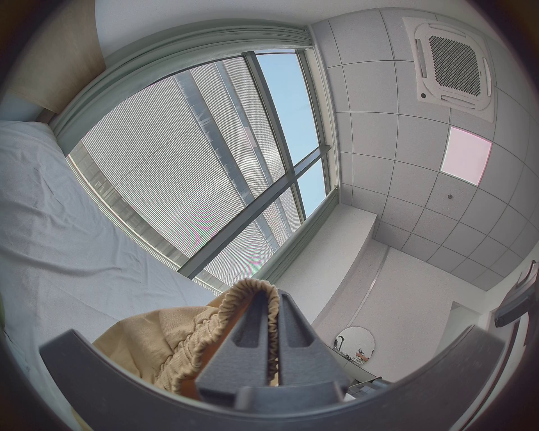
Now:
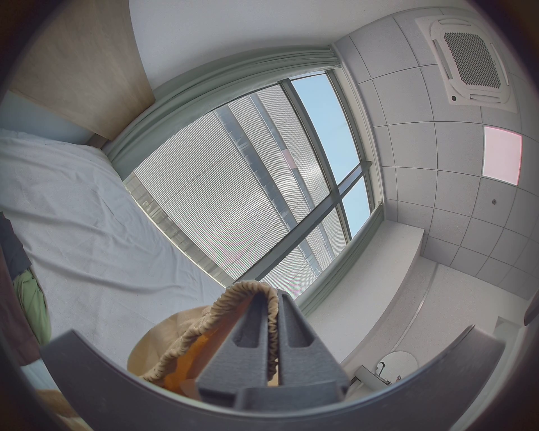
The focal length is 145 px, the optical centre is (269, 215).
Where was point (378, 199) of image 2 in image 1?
[334, 183]
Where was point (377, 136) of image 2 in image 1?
[339, 121]
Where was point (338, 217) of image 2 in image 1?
[293, 197]
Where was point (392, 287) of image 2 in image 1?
[344, 266]
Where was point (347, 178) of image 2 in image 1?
[305, 159]
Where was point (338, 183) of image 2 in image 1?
[294, 163]
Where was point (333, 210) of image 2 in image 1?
[288, 189]
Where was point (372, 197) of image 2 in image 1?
[329, 181]
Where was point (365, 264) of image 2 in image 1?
[318, 244]
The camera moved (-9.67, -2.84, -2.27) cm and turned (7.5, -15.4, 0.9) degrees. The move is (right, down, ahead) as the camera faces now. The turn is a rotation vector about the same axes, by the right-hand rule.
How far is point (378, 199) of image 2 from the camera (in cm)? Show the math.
In image 1: (334, 183)
Lens distortion: too large to triangulate
Depth: about 221.3 cm
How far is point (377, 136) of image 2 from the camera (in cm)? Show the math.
In image 1: (339, 121)
Lens distortion: too large to triangulate
Depth: about 157.4 cm
